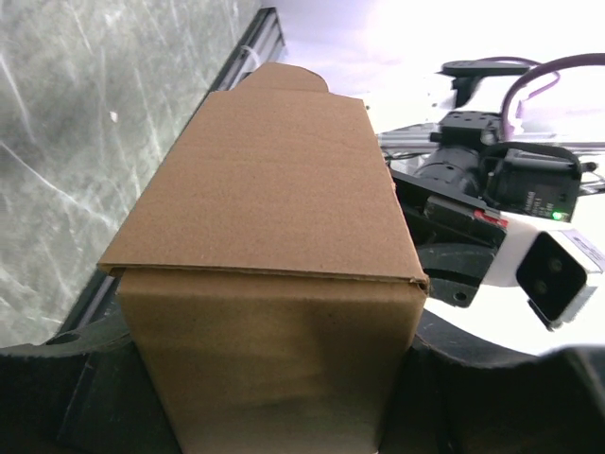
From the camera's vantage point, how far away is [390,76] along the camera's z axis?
744mm

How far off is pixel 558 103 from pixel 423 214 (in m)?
0.708

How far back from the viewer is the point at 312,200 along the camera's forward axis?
0.084 metres

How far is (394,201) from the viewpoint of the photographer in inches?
3.35

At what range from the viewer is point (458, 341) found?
7.6 cm

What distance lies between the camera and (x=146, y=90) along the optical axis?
0.364m

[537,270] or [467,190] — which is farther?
[467,190]

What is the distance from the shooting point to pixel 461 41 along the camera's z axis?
66.2 centimetres

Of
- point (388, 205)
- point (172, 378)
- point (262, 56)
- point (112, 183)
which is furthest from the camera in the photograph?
point (262, 56)

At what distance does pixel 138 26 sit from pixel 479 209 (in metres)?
0.341

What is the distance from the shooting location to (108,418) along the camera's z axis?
4.9 cm

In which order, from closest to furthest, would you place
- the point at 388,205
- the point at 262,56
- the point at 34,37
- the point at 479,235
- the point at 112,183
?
1. the point at 388,205
2. the point at 479,235
3. the point at 34,37
4. the point at 112,183
5. the point at 262,56

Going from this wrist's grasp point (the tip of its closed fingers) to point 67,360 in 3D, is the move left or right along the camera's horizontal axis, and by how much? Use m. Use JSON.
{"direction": "left", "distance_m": 0.020}

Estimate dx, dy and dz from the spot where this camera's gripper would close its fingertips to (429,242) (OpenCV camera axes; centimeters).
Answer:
(8.6, -0.9, 8.2)

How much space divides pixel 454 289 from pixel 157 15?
38.0 cm

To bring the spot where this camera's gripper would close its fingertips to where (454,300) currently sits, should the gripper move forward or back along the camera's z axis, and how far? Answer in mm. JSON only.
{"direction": "forward", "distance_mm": 92}

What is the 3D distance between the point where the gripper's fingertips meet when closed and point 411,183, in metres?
0.133

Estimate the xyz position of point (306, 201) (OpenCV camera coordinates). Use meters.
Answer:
(0.001, -0.006, 0.083)

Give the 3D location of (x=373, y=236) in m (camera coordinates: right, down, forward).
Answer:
(0.015, 0.002, 0.075)

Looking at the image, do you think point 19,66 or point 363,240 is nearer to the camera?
point 363,240

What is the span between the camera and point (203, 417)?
85 millimetres

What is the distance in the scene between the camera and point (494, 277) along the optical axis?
245 millimetres

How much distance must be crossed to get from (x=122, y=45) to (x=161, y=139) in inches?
3.64

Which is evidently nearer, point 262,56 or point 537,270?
point 537,270

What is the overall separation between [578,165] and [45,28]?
397mm

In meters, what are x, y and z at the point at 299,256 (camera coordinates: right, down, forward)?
(0.000, 0.005, 0.068)

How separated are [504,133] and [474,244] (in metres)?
0.163
